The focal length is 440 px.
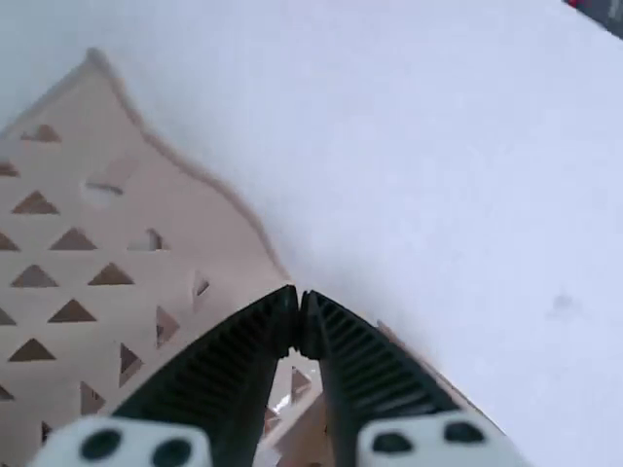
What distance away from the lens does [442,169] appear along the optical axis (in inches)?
9.67

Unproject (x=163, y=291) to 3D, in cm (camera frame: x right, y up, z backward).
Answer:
(-7.3, -2.7, -20.4)

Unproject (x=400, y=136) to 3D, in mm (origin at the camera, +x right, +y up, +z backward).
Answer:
(43, 53, -241)

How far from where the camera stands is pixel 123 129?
21.0cm

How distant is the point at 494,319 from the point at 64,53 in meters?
0.261

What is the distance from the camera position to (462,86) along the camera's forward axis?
0.248 m

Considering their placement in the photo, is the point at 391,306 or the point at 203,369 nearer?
the point at 203,369

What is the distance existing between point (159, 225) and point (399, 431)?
0.166 metres

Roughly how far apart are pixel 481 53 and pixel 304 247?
0.490 feet

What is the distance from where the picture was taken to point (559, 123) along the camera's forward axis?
0.260 metres

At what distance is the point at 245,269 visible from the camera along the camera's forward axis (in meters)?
0.218

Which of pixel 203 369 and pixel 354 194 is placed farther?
pixel 354 194

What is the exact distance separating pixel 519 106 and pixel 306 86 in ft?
0.410

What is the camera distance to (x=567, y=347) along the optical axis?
0.851 ft

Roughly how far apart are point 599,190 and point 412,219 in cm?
12.1

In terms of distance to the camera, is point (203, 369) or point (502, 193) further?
point (502, 193)

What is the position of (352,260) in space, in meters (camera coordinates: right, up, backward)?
(0.017, -0.014, -0.235)

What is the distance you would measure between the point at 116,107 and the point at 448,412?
20.1 centimetres

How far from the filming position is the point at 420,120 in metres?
0.243

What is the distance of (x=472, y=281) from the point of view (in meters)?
0.249

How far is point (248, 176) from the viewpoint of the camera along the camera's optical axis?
225 mm
